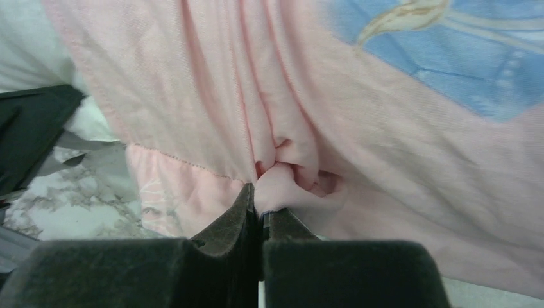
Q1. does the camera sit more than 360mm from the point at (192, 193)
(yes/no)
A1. No

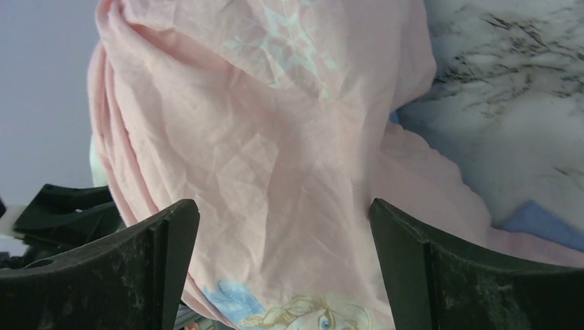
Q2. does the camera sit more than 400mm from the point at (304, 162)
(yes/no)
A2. No

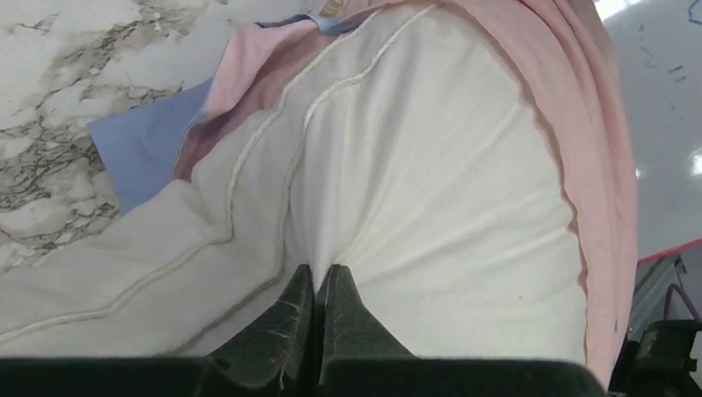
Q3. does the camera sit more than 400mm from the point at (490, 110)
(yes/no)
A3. No

